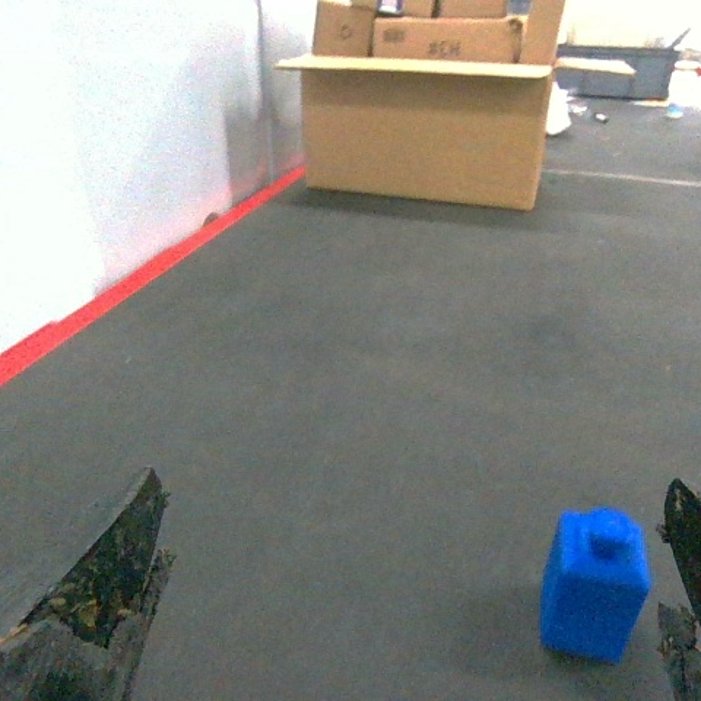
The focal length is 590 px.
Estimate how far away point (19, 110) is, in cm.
64.0
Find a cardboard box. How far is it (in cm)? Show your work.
Location: (434, 40)
Endpoints: (374, 40), (520, 40)
Apparent span = 520 - 374 = 146 px
Actual span ≈ 26.0 cm
Distance from the camera = focal length × actual span / apparent span = 590 × 26.0 / 146 = 105.1 cm
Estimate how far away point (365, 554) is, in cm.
40.8
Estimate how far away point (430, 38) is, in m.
1.043
